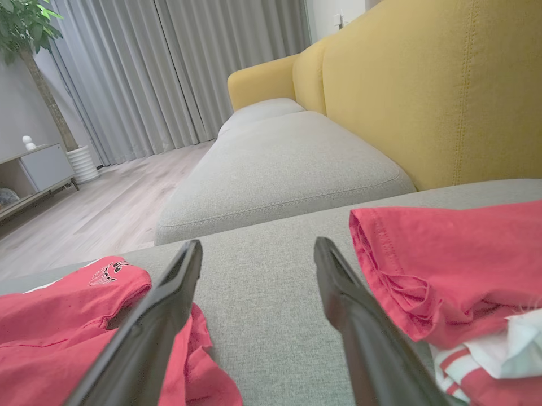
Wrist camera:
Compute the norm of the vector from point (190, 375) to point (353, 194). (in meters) 0.45 metres
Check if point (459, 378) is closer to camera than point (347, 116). Yep
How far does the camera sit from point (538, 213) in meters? 0.23 metres
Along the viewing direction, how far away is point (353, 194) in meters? 0.54 metres
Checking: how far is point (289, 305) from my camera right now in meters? 0.22 metres
